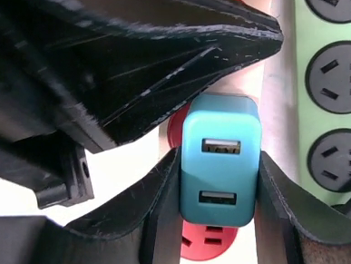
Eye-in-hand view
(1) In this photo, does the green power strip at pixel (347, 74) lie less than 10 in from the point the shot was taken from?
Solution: Yes.
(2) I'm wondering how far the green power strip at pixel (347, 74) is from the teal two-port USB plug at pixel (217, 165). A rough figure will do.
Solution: It comes to 4 in.
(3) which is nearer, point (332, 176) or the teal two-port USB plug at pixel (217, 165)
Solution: The teal two-port USB plug at pixel (217, 165) is nearer the lens.
